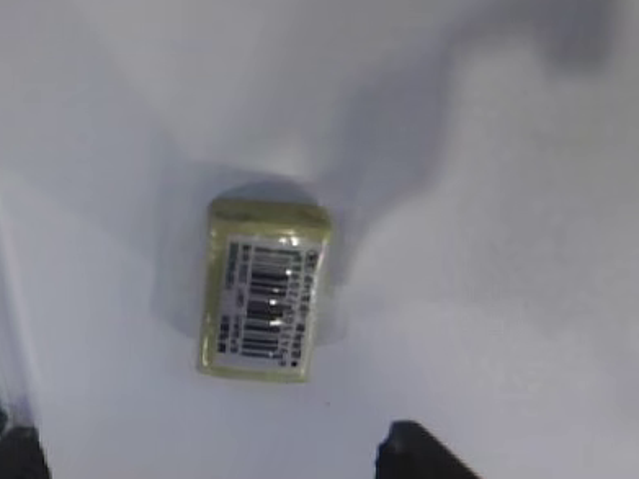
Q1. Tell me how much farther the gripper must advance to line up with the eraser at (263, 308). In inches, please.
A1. 1.2

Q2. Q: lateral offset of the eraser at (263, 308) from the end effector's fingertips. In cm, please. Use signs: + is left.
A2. -1.1

